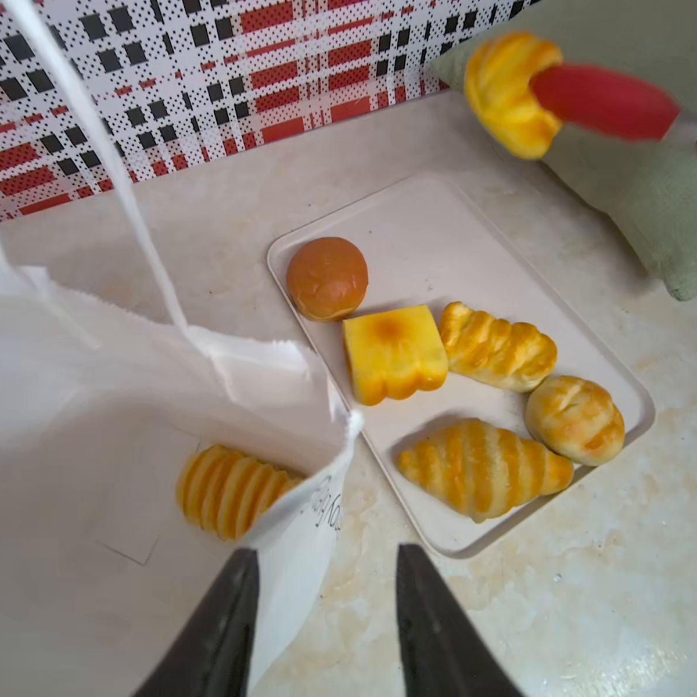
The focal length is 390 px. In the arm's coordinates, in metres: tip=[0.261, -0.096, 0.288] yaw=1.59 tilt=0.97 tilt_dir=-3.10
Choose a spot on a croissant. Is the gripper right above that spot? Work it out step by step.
Croissant: at (475, 466)
Where the gripper would land: (335, 572)
Error right in the image ≈ 0.118 m
Error up in the image ≈ 0.072 m
Image right, in the arm's axes = (cos(yaw), sin(yaw)) = (cos(1.59), sin(1.59)) = (-0.019, 1.000)
Image up, in the arm's axes = (-sin(yaw), cos(yaw)) = (-1.000, -0.019)
Move = error right × image right + error up × image up = 0.118 × (-0.019, 1.000) + 0.072 × (-1.000, -0.019) = (-0.074, 0.117) m
Target = tip + move = (0.261, -0.096) + (-0.074, 0.117) = (0.187, 0.021) m
Distance to move = √((-0.074)² + 0.117²) = 0.138 m
Lined up (within 0.02 m)? 0.138 ≥ 0.02, so no
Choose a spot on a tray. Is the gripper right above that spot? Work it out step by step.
Tray: at (440, 257)
Where the gripper would land: (335, 572)
Error right in the image ≈ 0.135 m
Error up in the image ≈ 0.317 m
Image right, in the arm's axes = (cos(yaw), sin(yaw)) = (cos(1.59), sin(1.59)) = (-0.019, 1.000)
Image up, in the arm's axes = (-sin(yaw), cos(yaw)) = (-1.000, -0.019)
Move = error right × image right + error up × image up = 0.135 × (-0.019, 1.000) + 0.317 × (-1.000, -0.019) = (-0.320, 0.129) m
Target = tip + move = (0.261, -0.096) + (-0.320, 0.129) = (-0.059, 0.033) m
Distance to move = √((-0.320)² + 0.129²) = 0.345 m
Lined up (within 0.02 m)? 0.345 ≥ 0.02, so no
